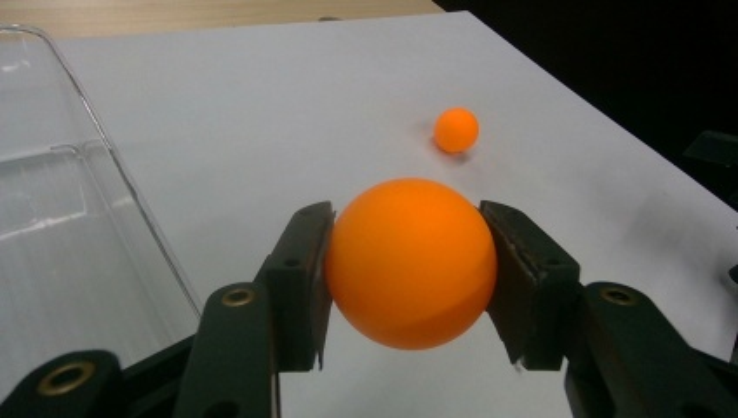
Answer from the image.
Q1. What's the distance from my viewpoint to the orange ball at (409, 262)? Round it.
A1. 0.07 m

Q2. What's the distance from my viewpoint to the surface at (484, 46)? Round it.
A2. 0.53 m

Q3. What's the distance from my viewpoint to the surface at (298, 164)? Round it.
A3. 0.29 m

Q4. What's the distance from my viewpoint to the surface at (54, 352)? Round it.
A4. 0.17 m

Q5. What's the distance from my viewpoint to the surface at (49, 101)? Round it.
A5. 0.25 m

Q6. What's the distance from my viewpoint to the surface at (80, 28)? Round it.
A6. 0.34 m

